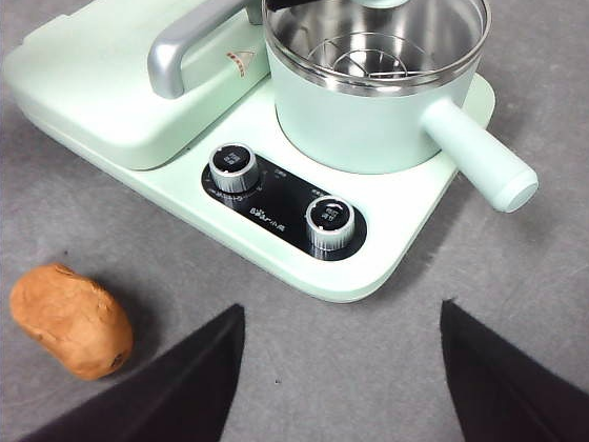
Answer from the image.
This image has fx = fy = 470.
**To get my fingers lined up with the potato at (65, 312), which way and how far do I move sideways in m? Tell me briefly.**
0.177 m left, approximately.

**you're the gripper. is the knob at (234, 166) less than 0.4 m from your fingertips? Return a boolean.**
true

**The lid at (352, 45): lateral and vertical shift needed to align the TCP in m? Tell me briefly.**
Shift 0.009 m right and 0.052 m up.

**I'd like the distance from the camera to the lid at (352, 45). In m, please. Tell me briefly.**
Depth: 0.395 m.

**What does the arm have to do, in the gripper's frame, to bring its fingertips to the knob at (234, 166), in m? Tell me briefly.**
Go 0.077 m left, 0.025 m down and 0.221 m forward.

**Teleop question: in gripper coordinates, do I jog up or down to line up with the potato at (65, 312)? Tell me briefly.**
The gripper should go down.

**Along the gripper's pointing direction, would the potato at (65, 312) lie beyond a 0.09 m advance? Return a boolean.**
true

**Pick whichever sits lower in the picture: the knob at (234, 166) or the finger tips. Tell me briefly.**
In the picture, the finger tips appear lower than the knob at (234, 166).

